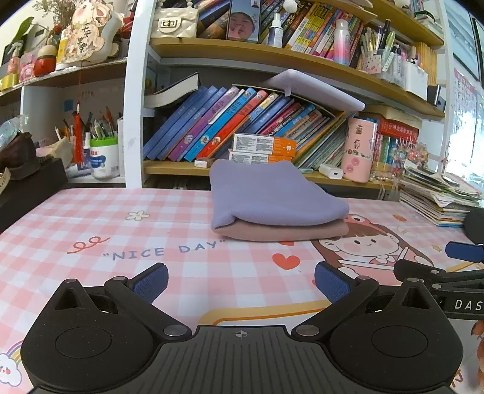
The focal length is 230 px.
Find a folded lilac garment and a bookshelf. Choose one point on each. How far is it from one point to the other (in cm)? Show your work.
Folded lilac garment: pixel (272, 197), depth ≈ 31.3 cm
Bookshelf: pixel (272, 51), depth ≈ 40.4 cm
Difference across the image ≈ 33.0 cm
Depth difference = 40.4 - 31.3 = 9.1 cm
Distance = sqrt(difference across the image^2 + depth difference^2) = sqrt(33.0^2 + 9.1^2) = 34.2 cm
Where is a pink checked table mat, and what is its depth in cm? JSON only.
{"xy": [120, 242], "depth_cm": 26.3}
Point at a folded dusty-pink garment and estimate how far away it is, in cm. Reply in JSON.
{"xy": [282, 231], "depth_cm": 30.2}
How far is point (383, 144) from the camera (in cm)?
60.6
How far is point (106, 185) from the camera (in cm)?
52.1
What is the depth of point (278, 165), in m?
0.438
